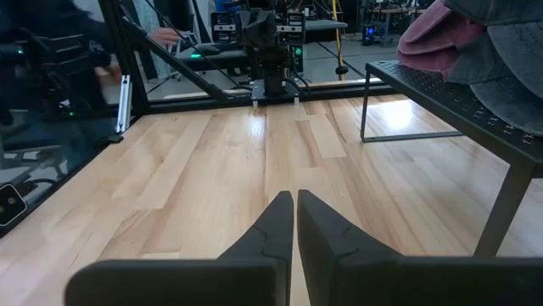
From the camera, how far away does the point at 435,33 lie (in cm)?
32.8

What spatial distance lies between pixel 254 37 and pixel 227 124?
0.683 ft

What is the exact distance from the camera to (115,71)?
760 millimetres

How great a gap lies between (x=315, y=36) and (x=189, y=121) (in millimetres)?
738

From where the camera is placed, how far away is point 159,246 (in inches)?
12.13

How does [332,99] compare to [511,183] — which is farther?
[332,99]

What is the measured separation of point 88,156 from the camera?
20.98 inches

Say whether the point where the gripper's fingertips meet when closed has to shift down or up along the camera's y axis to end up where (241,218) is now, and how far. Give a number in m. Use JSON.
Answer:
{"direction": "down", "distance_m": 0.060}

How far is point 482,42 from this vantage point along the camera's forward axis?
0.824 ft

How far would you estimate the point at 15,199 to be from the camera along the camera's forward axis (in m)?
0.364

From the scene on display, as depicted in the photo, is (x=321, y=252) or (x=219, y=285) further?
(x=321, y=252)

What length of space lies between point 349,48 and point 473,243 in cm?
649.9

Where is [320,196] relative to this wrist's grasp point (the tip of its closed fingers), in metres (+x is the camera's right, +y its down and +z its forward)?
(0.057, 0.037, 0.255)

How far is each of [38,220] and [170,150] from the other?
0.735 feet

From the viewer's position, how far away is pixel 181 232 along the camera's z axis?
0.325 metres

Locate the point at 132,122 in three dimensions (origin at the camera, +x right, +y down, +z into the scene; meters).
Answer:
(-0.342, -0.080, 0.687)

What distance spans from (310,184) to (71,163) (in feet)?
1.447

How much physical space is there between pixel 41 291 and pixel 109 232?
3.25 inches

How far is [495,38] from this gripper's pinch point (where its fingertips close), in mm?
234

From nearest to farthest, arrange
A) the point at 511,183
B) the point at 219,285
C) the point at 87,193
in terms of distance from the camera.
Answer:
the point at 219,285 < the point at 511,183 < the point at 87,193

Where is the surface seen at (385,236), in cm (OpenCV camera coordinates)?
(12.5, 8.8, 29.2)

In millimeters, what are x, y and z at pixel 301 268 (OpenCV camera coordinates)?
(32, 110, 266)

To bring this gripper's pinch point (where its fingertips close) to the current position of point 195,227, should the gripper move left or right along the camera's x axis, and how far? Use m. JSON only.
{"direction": "left", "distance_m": 0.099}

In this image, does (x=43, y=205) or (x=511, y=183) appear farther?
(x=43, y=205)

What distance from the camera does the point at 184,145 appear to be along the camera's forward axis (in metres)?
0.541

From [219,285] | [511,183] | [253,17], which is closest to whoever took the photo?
[219,285]

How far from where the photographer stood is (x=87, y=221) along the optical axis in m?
0.357
